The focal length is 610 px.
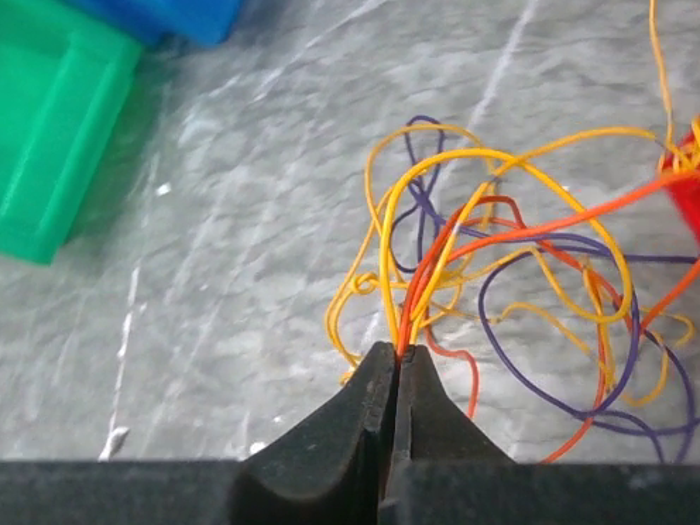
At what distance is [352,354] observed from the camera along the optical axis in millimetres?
264

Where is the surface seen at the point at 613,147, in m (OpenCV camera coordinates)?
(0.105, -0.046, 0.235)

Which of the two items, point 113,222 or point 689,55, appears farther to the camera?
point 113,222

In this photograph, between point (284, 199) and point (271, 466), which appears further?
point (284, 199)

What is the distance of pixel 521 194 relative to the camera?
9.73 inches

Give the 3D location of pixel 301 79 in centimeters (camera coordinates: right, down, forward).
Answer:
(-2.3, -9.0, 30.8)

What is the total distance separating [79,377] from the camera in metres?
0.327

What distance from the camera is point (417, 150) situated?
0.272 meters

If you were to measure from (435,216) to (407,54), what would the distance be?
0.082 m

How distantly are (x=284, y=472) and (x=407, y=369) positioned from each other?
0.051 m

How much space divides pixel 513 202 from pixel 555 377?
7.2 centimetres

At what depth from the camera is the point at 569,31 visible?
0.254 m

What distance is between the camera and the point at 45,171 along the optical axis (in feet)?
1.020

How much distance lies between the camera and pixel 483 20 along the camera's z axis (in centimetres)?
27.2

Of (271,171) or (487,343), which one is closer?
(487,343)

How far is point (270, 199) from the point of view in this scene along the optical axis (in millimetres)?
300

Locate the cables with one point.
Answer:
(521, 268)

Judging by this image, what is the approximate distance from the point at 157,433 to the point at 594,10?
27.4cm
